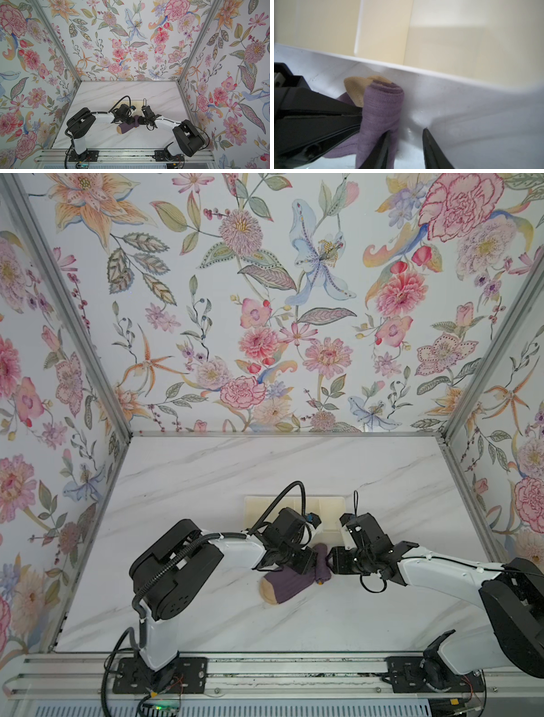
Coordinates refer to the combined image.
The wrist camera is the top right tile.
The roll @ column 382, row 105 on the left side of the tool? yes
